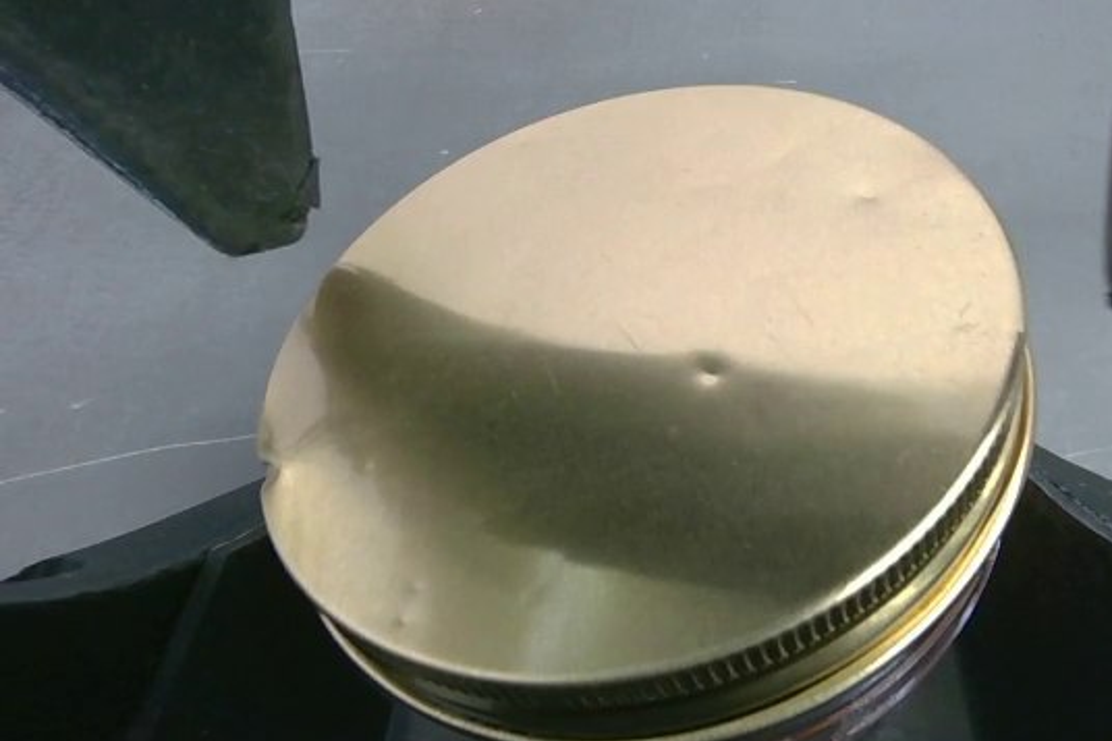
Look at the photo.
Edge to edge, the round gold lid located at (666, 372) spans 3 inches.
